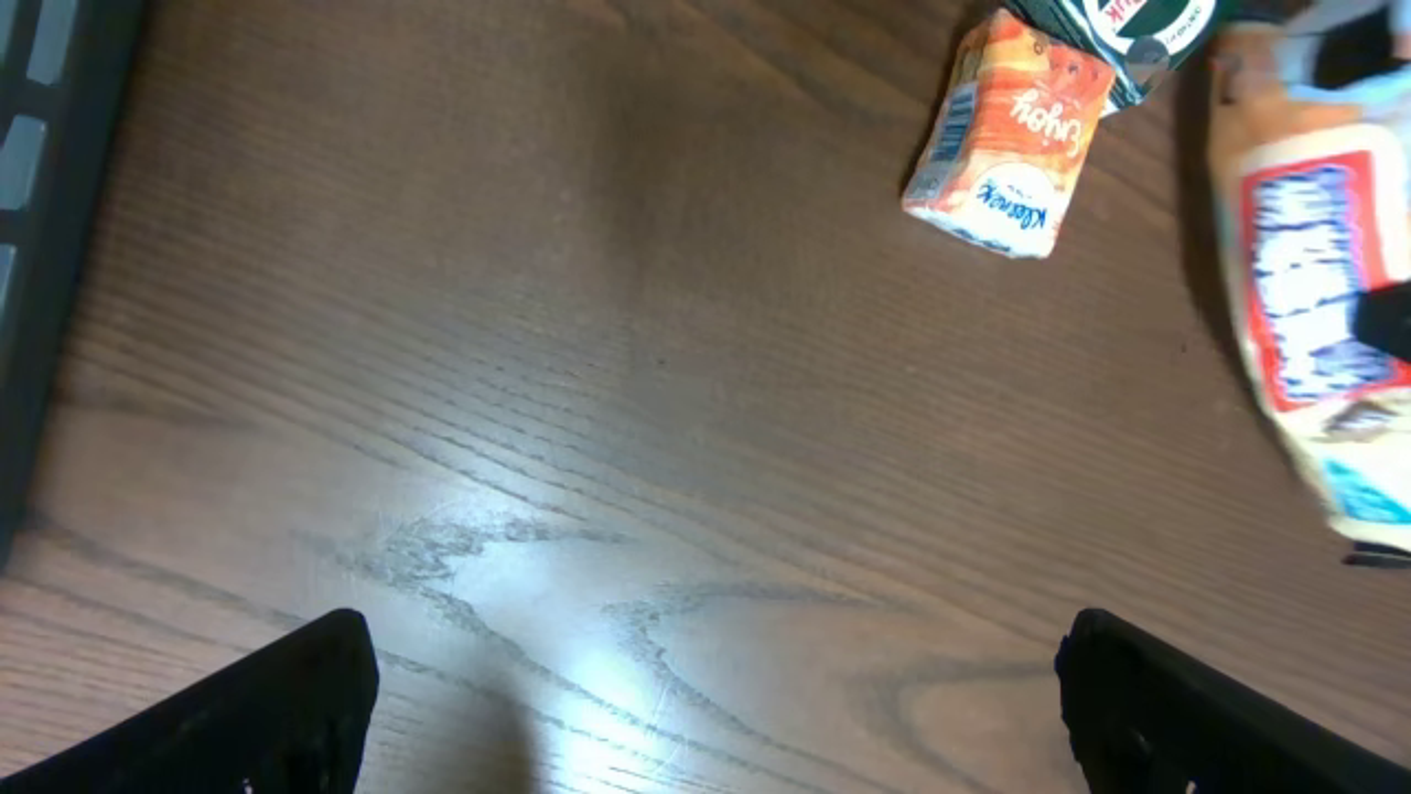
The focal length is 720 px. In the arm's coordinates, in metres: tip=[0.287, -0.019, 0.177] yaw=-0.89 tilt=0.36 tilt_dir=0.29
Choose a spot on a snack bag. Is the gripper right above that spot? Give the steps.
Snack bag: at (993, 186)
Going straight down, the gripper lands at: (638, 429)
Offset right in the picture ≈ 0.121 m
Offset up in the picture ≈ 0.090 m
Picture right, in the arm's axes = (cos(yaw), sin(yaw)) = (cos(-0.89), sin(-0.89)) = (0.629, -0.777)
Picture up, in the arm's axes = (-sin(yaw), cos(yaw)) = (0.777, 0.629)
Move = offset right · picture right + offset up · picture up = 0.121 · (0.629, -0.777) + 0.090 · (0.777, 0.629) = (0.146, -0.037) m
Target = tip + move = (0.287, -0.019) + (0.146, -0.037) = (0.433, -0.056) m
Length of the move = √(0.146² + (-0.037)²) = 0.151 m
Lined up (within 0.02 m)? 0.151 ≥ 0.02, so no
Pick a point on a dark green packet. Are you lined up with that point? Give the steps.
Dark green packet: at (1143, 34)
Going straight down, the gripper lands at: (638, 429)
Offset right in the picture ≈ 0.176 m
Offset up in the picture ≈ 0.146 m
Picture right, in the arm's axes = (cos(yaw), sin(yaw)) = (cos(-0.89), sin(-0.89)) = (0.629, -0.777)
Picture up, in the arm's axes = (-sin(yaw), cos(yaw)) = (0.777, 0.629)
Move = offset right · picture right + offset up · picture up = 0.176 · (0.629, -0.777) + 0.146 · (0.777, 0.629) = (0.224, -0.045) m
Target = tip + move = (0.287, -0.019) + (0.224, -0.045) = (0.511, -0.064) m
Length of the move = √(0.224² + (-0.045)²) = 0.228 m
Lined up (within 0.02 m)? 0.228 ≥ 0.02, so no
